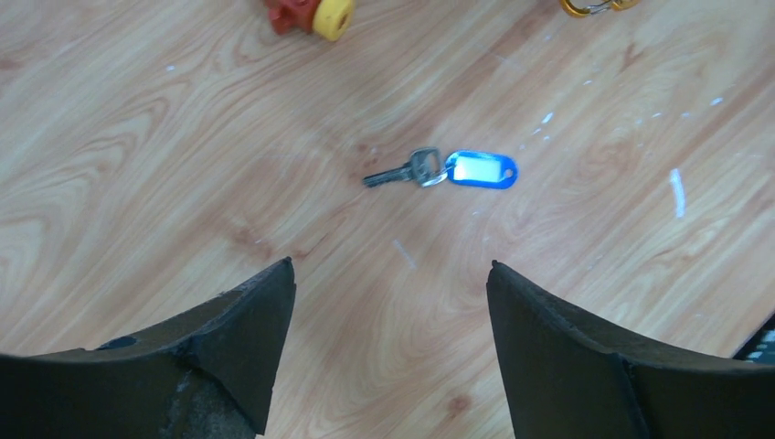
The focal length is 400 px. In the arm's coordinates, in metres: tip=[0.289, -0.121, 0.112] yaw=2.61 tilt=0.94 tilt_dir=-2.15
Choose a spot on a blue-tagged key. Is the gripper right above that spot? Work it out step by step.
Blue-tagged key: at (483, 169)
Where the gripper would land: (380, 258)
Error right in the picture: about 0.066 m
Error up in the picture: about 0.058 m
Picture right, in the arm's axes = (cos(yaw), sin(yaw)) = (cos(2.61), sin(2.61)) = (-0.862, 0.507)
Picture up, in the arm's axes = (-sin(yaw), cos(yaw)) = (-0.507, -0.862)
Move = error right * picture right + error up * picture up = 0.066 * (-0.862, 0.507) + 0.058 * (-0.507, -0.862) = (-0.086, -0.017) m
Goal = tip + move = (0.289, -0.121) + (-0.086, -0.017) = (0.203, -0.138) m
Length of the move = sqrt((-0.086)^2 + (-0.017)^2) = 0.088 m
Lined up (within 0.02 m)? 0.088 >= 0.02, so no
